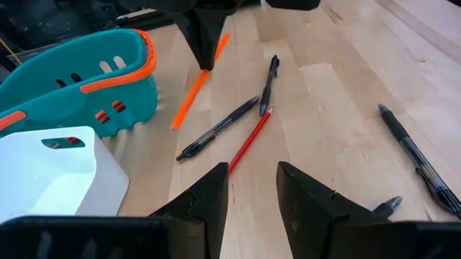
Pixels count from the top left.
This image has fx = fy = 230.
Left or right: where is the red pencil relative to the jaws? Right
Along the approach axis only, how far from the fingertips to the black pen at (192, 150)? 17.1 cm
How far apart sideways are the gripper tips and the teal basket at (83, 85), and in what direction? 18.2 cm left
What does the arm have to do, in the gripper's frame, to bring its fingertips to the white bin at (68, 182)? 22.7 cm left; 11.0 cm down; 16.5 cm forward
Please estimate how far the red pencil lies ahead of the gripper tips along its pointing axis. 19.7 cm
Along the gripper's forward direction, how far do the fingertips have left to the teal basket? 17.2 cm
Please say if the black pen at (192, 150) is on the left or right of the tool. Left
